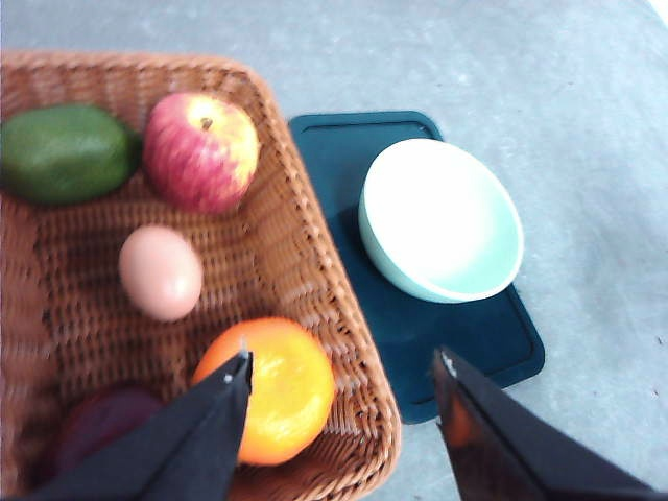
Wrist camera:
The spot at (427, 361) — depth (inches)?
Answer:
15 in
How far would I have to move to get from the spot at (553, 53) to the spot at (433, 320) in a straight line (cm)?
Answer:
47 cm
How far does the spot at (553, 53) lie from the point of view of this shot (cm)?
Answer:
66 cm
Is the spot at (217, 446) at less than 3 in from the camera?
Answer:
no
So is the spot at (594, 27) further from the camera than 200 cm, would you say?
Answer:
no
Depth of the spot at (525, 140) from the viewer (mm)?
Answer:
546 mm
